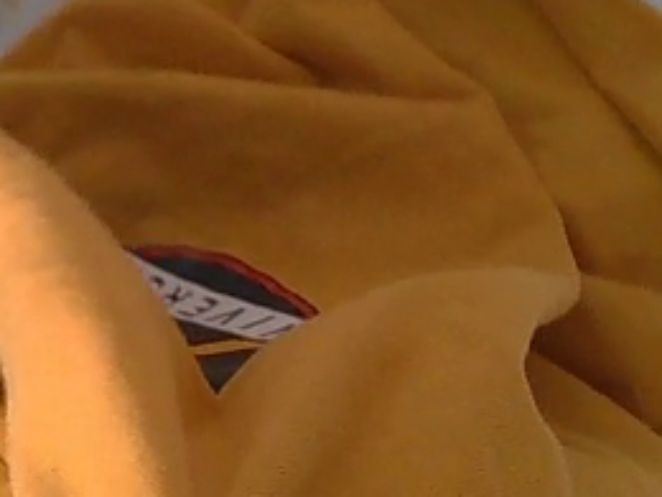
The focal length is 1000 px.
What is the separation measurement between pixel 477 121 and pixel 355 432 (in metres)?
0.181

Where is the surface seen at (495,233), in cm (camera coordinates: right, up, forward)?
(4.6, 0.5, 29.7)

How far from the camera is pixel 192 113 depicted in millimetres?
322

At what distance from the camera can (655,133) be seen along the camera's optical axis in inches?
11.55

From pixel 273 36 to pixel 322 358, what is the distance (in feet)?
0.678

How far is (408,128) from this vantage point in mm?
307

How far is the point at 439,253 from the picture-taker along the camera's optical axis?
301 mm

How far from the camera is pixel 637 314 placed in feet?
0.899

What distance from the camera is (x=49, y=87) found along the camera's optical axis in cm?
33.4

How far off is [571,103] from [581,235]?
0.134 ft

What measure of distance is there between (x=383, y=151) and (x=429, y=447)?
0.575ft

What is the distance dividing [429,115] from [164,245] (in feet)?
0.310

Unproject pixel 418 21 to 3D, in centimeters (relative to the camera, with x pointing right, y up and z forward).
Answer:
(2.7, 7.3, 32.8)

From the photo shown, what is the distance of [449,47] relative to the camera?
1.056 ft

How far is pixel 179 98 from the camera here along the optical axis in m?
0.322

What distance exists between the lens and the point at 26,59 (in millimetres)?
355

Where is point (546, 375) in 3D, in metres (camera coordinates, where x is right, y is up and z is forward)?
(0.054, -0.033, 0.269)
